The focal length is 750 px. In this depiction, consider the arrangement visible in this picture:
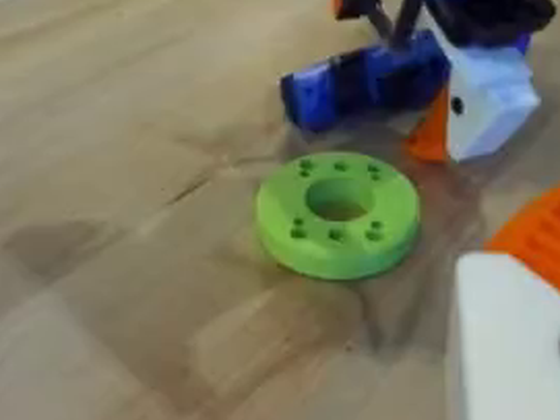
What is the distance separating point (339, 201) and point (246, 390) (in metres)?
0.129

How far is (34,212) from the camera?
43.7 cm

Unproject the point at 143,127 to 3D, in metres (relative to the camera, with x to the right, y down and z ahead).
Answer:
(-0.084, -0.053, 0.497)

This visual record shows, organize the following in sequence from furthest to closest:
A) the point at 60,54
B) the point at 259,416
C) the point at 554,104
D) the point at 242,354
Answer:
1. the point at 60,54
2. the point at 554,104
3. the point at 242,354
4. the point at 259,416

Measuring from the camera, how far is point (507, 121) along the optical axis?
396mm

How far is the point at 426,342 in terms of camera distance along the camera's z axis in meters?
0.358

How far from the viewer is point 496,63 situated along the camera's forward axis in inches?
15.61

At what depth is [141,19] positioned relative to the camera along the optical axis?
0.606 meters

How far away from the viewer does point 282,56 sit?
1.844 feet

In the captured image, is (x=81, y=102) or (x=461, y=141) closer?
(x=461, y=141)

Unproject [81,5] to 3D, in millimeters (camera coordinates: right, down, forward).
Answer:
(-153, -162, 623)

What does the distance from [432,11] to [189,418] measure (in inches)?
9.09

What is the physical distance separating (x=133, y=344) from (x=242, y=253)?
7.4cm

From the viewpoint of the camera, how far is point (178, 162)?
0.468m

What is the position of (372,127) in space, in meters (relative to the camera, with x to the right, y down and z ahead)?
(0.061, -0.055, 0.494)

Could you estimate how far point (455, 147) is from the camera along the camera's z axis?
1.380 ft

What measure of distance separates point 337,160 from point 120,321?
146 mm

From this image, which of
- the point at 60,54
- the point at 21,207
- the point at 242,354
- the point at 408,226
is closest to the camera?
the point at 242,354

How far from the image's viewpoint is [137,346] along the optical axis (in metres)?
0.365

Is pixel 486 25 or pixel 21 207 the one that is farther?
pixel 21 207

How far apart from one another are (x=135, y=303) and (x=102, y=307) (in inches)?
0.58

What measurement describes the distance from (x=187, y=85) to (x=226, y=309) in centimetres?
20.7

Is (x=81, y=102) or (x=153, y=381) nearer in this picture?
(x=153, y=381)
